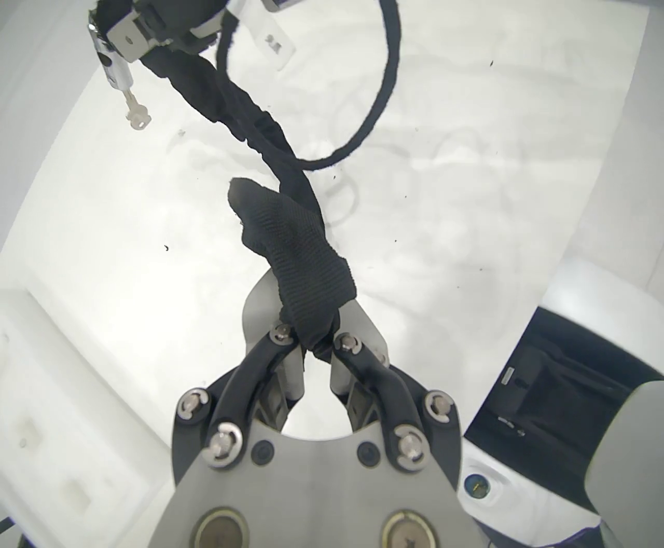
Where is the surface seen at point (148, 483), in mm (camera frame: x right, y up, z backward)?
(-160, -195, -219)

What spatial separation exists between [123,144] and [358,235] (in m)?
0.30

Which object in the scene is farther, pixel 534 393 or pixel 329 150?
pixel 534 393

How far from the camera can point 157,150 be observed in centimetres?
28.2

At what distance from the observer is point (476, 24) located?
242mm

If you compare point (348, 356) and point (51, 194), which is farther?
point (51, 194)

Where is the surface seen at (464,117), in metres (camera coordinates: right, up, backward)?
(0.148, 0.163, -0.241)

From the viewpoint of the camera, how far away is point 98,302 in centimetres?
28.0

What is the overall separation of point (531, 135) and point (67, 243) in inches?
21.11

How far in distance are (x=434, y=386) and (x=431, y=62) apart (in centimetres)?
33.2

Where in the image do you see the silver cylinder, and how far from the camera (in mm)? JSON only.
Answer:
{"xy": [112, 65], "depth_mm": 160}

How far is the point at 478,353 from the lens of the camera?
0.755ft

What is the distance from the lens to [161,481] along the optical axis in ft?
0.75

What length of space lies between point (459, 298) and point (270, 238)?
0.21 metres

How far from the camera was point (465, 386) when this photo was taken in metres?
0.23

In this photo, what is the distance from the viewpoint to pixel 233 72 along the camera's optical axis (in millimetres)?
277

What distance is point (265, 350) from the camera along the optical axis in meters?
0.09

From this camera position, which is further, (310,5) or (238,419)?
(310,5)
